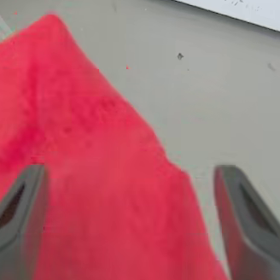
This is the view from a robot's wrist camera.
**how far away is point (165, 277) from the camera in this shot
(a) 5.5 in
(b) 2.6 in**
(a) 5.5 in

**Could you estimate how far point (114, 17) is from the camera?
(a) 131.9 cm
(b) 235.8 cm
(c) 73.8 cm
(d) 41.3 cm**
(c) 73.8 cm

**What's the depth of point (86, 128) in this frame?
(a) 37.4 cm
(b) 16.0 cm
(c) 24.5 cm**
(b) 16.0 cm

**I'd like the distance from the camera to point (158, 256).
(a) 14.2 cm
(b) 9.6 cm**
(a) 14.2 cm

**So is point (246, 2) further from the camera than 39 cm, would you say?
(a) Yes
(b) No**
(a) Yes

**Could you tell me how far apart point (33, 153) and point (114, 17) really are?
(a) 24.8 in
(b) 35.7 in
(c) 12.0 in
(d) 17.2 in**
(a) 24.8 in

